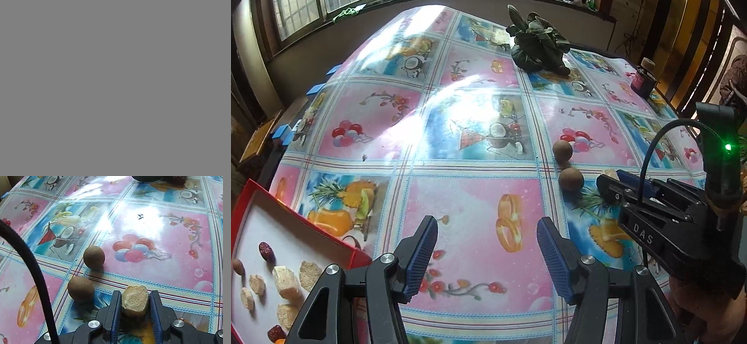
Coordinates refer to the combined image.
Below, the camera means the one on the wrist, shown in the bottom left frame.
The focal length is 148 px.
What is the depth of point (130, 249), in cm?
16.5
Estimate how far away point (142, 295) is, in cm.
11.8
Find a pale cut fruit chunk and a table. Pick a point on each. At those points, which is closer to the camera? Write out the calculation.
Pale cut fruit chunk: pixel (135, 300), depth ≈ 11.5 cm
Table: pixel (156, 236), depth ≈ 17.5 cm
Comparison: 11.5 < 17.5
Closer: pale cut fruit chunk
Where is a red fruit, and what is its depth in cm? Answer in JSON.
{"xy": [178, 179], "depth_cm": 25.4}
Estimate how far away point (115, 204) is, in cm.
22.5
